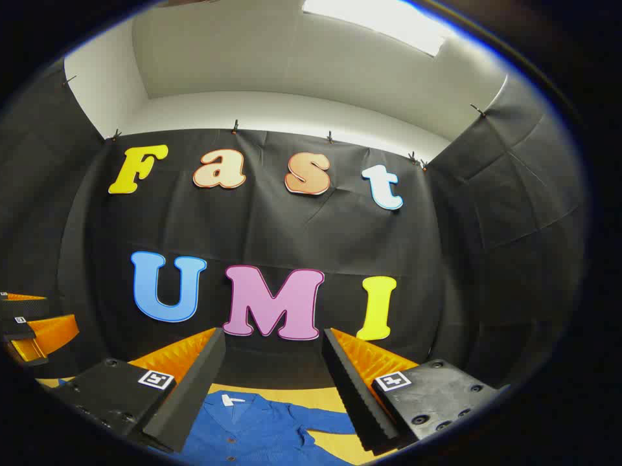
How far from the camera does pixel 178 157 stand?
780 millimetres

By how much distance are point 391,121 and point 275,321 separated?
2681mm

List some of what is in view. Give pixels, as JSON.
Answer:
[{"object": "sleeve", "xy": [327, 422]}]

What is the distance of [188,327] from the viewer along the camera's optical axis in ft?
1.955

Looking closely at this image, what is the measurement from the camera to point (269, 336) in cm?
65.1

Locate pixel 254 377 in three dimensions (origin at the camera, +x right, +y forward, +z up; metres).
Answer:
(-0.189, 0.602, -0.645)

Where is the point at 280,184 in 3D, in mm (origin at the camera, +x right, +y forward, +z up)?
(-128, 864, 240)

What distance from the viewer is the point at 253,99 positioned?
5.692 feet

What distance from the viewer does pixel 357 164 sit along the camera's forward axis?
1026 millimetres

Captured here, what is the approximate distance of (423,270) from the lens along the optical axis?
85.6cm

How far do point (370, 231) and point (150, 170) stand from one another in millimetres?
1063

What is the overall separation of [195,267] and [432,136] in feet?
10.574

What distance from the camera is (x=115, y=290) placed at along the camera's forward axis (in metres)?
0.529

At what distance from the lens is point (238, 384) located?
579 millimetres

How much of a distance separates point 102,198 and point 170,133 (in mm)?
545

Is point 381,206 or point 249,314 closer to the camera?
point 249,314

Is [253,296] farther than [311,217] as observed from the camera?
No

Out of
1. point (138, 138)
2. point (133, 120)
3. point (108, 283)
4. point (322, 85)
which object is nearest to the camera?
point (108, 283)
